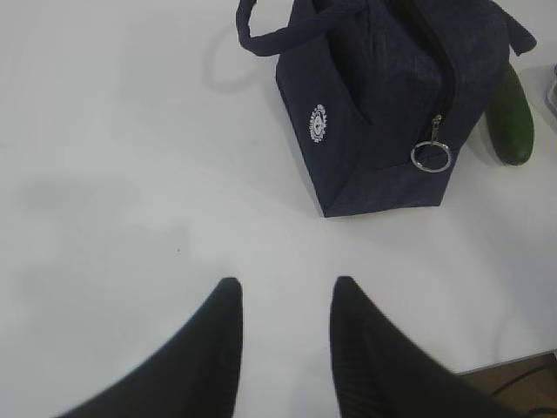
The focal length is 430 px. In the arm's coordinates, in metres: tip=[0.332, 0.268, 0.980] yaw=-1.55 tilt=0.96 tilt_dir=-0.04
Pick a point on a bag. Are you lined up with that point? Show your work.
Bag: pixel (387, 82)
Spot straight below the gripper: (254, 413)
Gap right in the picture: about 0.074 m
Gap up in the picture: about 0.177 m
Picture right, in the arm's axes = (cos(yaw), sin(yaw)) = (cos(-1.55), sin(-1.55)) = (0.021, -1.000)
Picture up, in the arm's axes = (-sin(yaw), cos(yaw)) = (1.000, 0.021)
Move = gap right * picture right + gap up * picture up = 0.074 * (0.021, -1.000) + 0.177 * (1.000, 0.021) = (0.179, -0.070) m
Target = tip + move = (0.332, 0.268) + (0.179, -0.070) = (0.511, 0.198) m
Length of the move = sqrt(0.179^2 + (-0.070)^2) = 0.192 m
Lined up (within 0.02 m)? 0.192 >= 0.02, so no
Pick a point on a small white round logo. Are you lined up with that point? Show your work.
Small white round logo: pixel (318, 121)
Spot straight below the gripper: (254, 413)
Gap right in the picture: about 0.045 m
Gap up in the picture: about 0.225 m
Picture right, in the arm's axes = (cos(yaw), sin(yaw)) = (cos(-1.55), sin(-1.55)) = (0.021, -1.000)
Picture up, in the arm's axes = (-sin(yaw), cos(yaw)) = (1.000, 0.021)
Move = gap right * picture right + gap up * picture up = 0.045 * (0.021, -1.000) + 0.225 * (1.000, 0.021) = (0.226, -0.040) m
Target = tip + move = (0.332, 0.268) + (0.226, -0.040) = (0.558, 0.228) m
Length of the move = sqrt(0.226^2 + (-0.040)^2) = 0.230 m
Lined up (within 0.02 m)? 0.230 >= 0.02, so no
